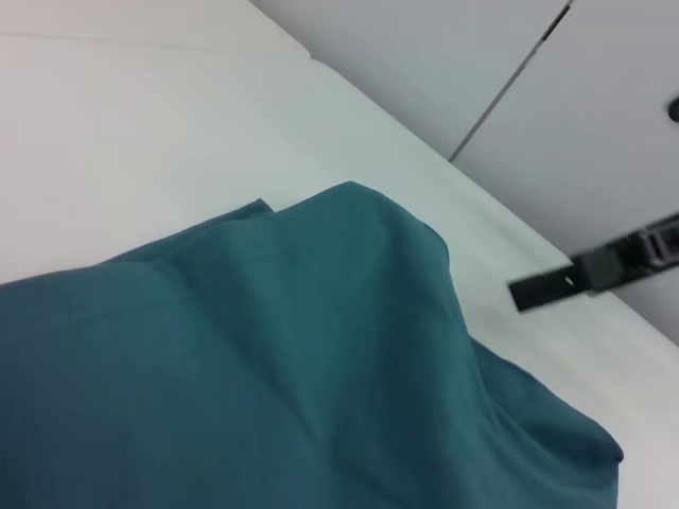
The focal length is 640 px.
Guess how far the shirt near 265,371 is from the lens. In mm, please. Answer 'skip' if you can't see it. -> 286 millimetres
